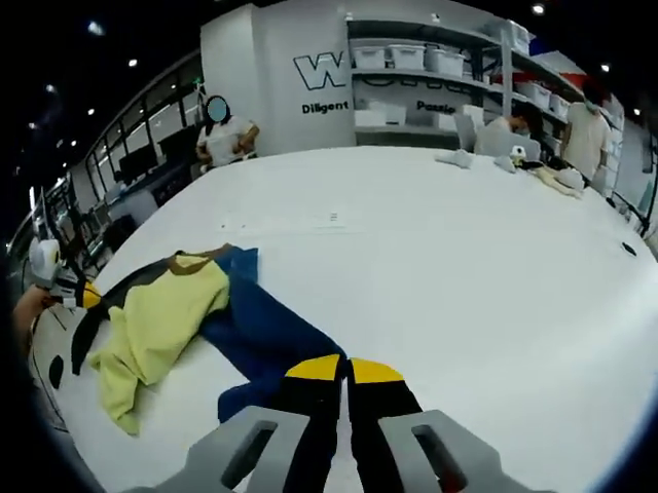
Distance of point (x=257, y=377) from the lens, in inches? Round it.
Around 7 inches.
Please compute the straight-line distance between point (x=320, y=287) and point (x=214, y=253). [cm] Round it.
Around 20 centimetres.
